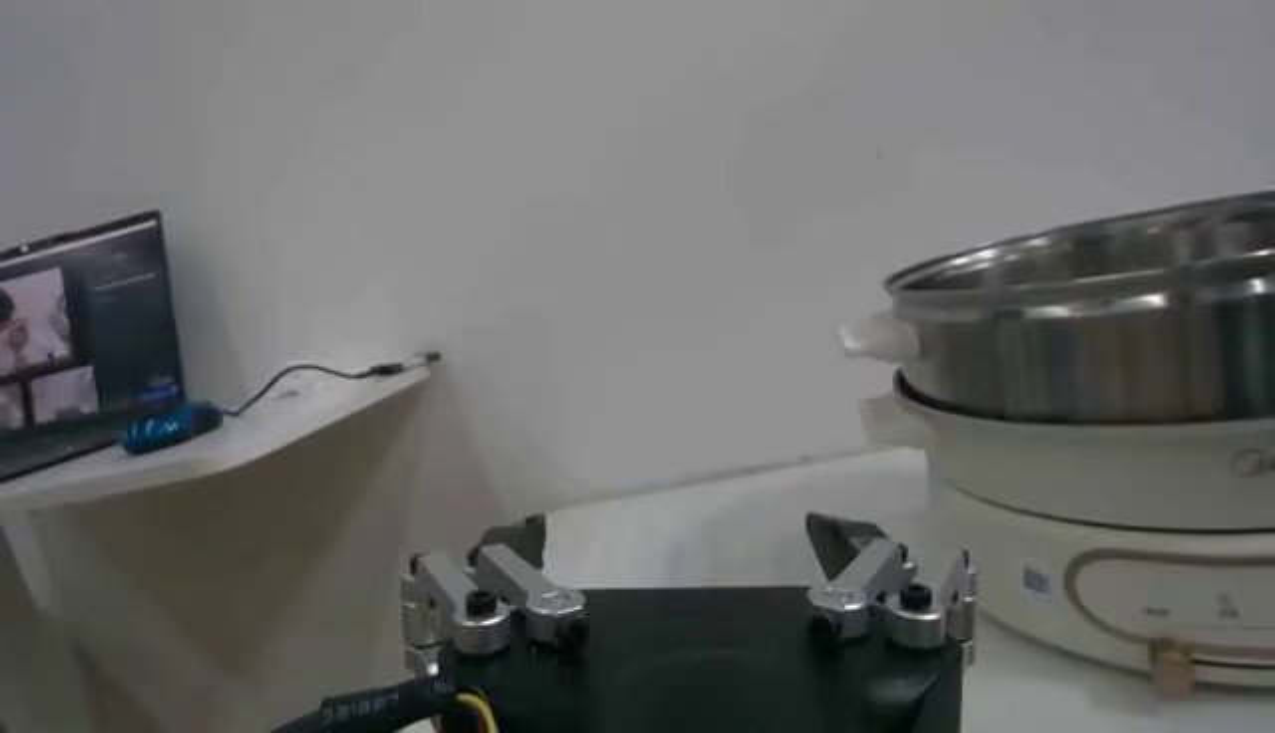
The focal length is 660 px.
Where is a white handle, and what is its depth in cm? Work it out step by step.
Pixel: (879, 339)
Edge pixels: (845, 348), (913, 331)
Span in pixels = sqrt((913 - 845)^2 + (348 - 331)^2) = 70 px
True span ≈ 4.2 cm
Depth = focal length * true span / span in pixels = 660 * 4.2 / 70 = 39.6 cm
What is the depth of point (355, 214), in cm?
78.2
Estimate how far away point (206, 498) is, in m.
0.885
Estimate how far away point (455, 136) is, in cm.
74.7
